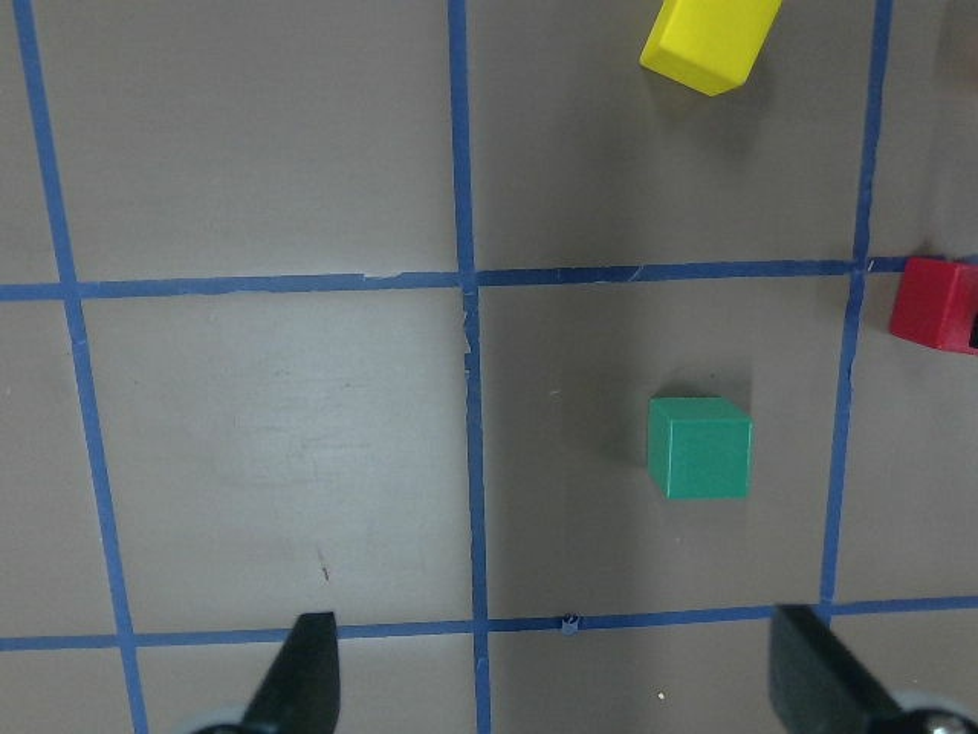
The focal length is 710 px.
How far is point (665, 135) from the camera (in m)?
0.42
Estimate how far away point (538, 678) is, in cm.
50.2
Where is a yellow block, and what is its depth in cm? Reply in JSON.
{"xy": [712, 38], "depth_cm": 36.0}
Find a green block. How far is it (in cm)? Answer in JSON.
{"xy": [699, 445], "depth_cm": 41.2}
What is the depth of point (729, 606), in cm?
49.3
